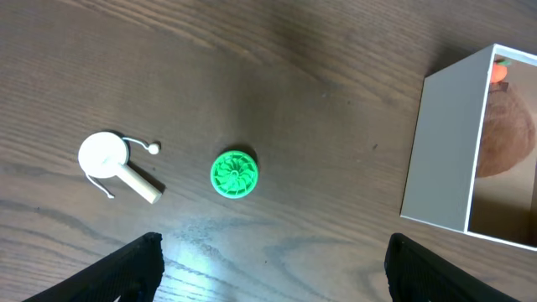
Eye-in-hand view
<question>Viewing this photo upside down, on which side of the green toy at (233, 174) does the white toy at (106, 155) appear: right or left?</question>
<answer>right</answer>
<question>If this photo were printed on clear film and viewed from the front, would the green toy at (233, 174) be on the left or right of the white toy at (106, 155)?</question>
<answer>right</answer>
